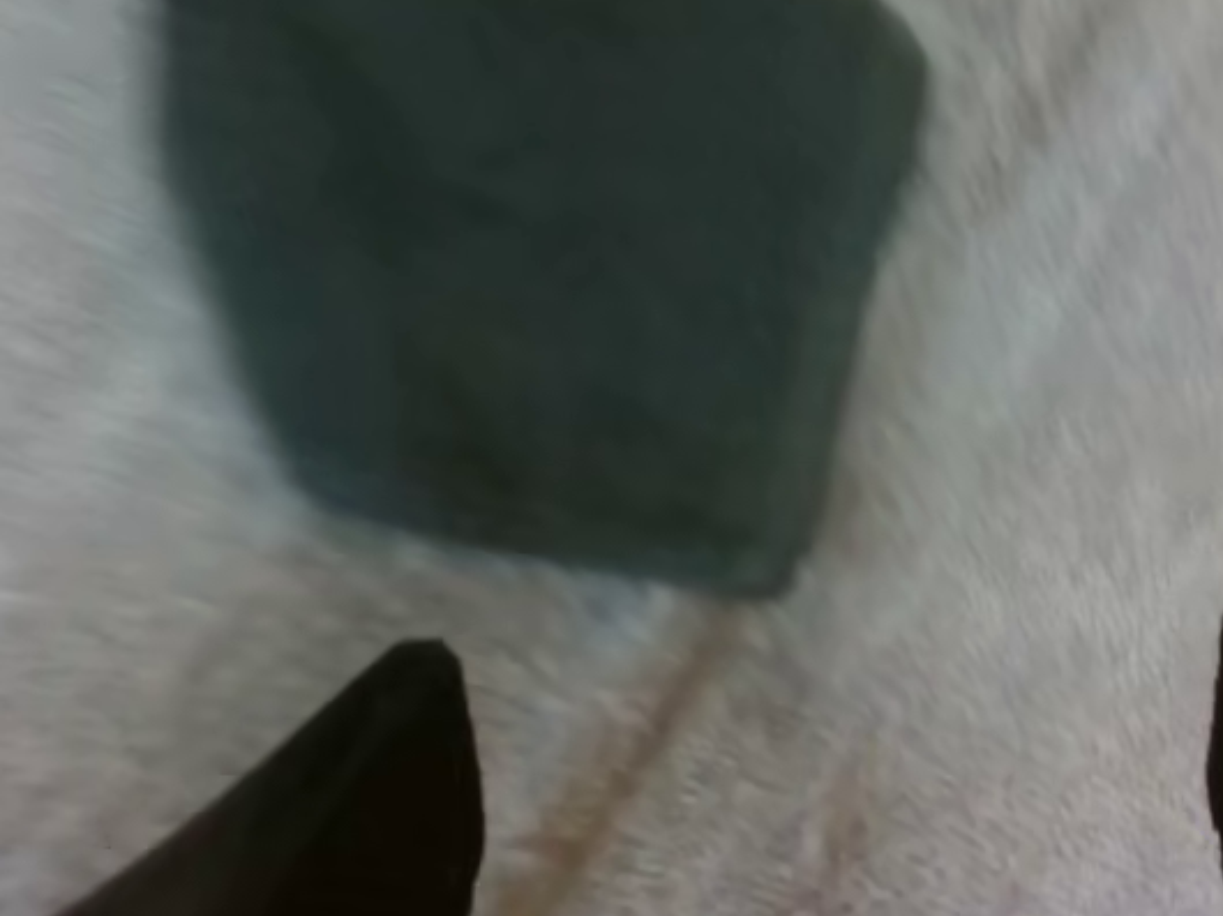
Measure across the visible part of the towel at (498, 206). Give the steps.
True span ≈ 12.6 cm
Edge pixels: (181, 206), (896, 206)
Apparent span = 896 - 181 = 715 px
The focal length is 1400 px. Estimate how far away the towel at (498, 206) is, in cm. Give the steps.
Distance from the camera = focal length * true span / apparent span = 1400 * 12.6 / 715 = 24.7 cm
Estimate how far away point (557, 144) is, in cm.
25.3
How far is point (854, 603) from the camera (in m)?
0.243
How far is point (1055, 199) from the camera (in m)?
0.261
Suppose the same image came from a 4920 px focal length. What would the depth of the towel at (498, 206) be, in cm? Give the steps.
Distance from the camera = focal length * true span / apparent span = 4920 * 12.6 / 715 = 86.7 cm
